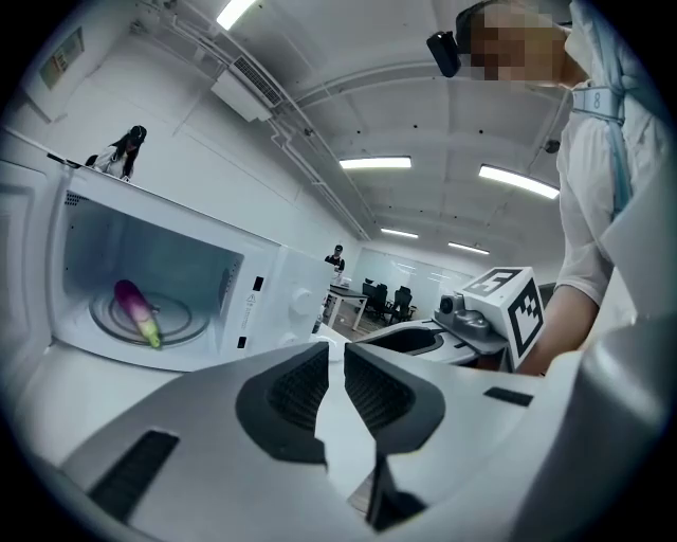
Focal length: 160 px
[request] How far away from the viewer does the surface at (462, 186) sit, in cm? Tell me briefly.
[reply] Looking through the camera, the surface at (462, 186) is about 283.2 centimetres away.
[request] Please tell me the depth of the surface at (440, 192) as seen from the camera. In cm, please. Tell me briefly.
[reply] The z-distance from the camera to the surface at (440, 192) is 336.0 centimetres.
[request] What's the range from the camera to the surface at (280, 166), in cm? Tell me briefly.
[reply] The distance between the lens and the surface at (280, 166) is 284.2 centimetres.
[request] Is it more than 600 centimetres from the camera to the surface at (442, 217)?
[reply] no
